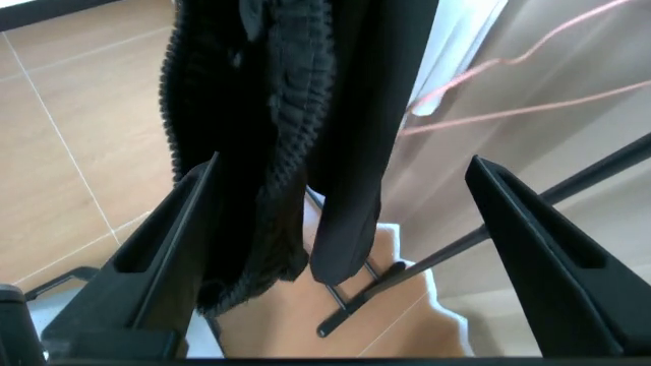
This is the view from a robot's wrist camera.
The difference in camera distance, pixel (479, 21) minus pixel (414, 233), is -69.8 centimetres.
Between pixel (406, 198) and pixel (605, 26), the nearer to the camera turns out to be pixel (605, 26).
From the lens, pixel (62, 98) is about 122.9 centimetres away.
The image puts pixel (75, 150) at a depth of 115.6 centimetres.
